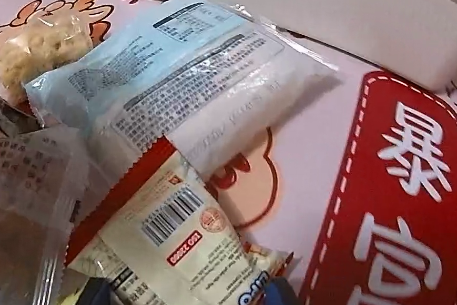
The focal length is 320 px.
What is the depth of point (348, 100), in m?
0.173
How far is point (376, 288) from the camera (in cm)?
12.6
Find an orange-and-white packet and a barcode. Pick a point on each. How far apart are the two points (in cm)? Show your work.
Orange-and-white packet: at (170, 251), depth ~ 12.1 cm
Barcode: at (181, 204), depth ~ 12.7 cm
Gap across the image ~ 1.8 cm
Depth gap = 12.7 - 12.1 = 0.6 cm
Total distance = sqrt(gap across the image**2 + depth gap**2) = sqrt(1.8**2 + 0.6**2) = 1.9 cm
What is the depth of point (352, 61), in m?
0.189
